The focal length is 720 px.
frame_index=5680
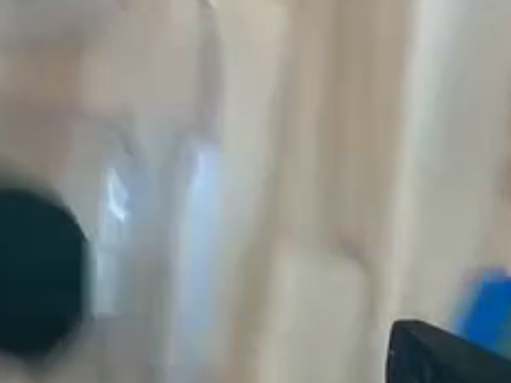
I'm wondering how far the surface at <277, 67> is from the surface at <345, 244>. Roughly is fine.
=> 78 mm
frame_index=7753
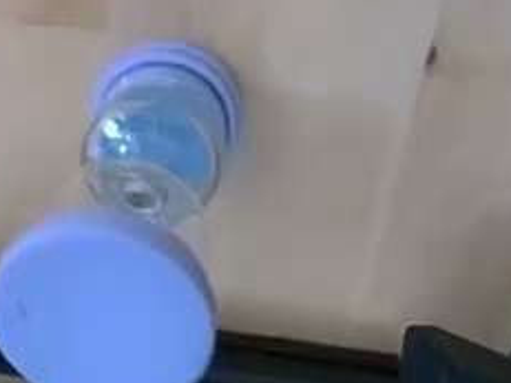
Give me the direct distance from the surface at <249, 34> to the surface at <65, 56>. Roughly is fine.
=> 54 mm
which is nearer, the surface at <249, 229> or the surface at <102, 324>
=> the surface at <102, 324>
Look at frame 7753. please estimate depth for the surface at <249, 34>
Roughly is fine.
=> 204 mm
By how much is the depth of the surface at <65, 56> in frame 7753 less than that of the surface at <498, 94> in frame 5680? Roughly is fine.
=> 119 mm
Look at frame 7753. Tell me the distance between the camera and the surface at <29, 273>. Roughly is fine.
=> 125 mm
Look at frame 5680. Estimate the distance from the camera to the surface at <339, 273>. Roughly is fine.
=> 294 mm
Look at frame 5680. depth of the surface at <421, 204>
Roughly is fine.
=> 308 mm
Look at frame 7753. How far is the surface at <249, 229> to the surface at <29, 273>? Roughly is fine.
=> 118 mm
